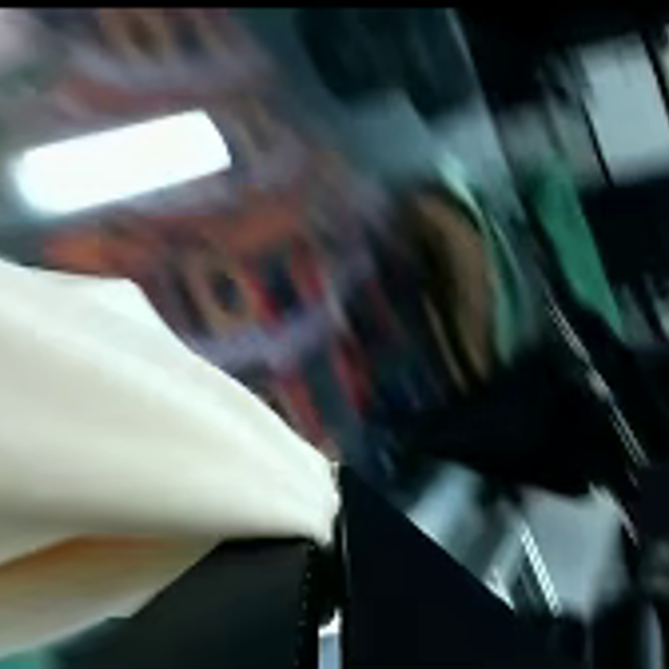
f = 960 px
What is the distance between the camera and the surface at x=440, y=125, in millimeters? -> about 989 mm
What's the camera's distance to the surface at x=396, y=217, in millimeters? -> about 850 mm
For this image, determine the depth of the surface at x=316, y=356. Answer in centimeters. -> about 68.8 cm
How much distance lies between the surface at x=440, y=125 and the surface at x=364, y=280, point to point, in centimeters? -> about 28.8 cm
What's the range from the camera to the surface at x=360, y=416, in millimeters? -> about 718 mm
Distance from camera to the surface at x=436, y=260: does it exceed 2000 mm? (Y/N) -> N
